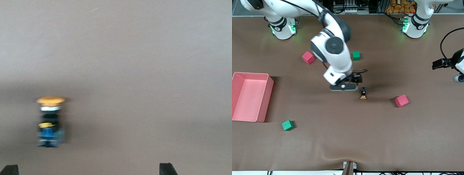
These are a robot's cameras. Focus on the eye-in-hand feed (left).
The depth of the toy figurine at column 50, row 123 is 37.9cm.
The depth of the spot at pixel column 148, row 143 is 39.3cm.
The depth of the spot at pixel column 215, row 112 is 37.9cm.
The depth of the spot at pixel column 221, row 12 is 36.0cm.
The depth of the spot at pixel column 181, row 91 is 37.9cm.
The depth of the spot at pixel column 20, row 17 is 38.1cm.
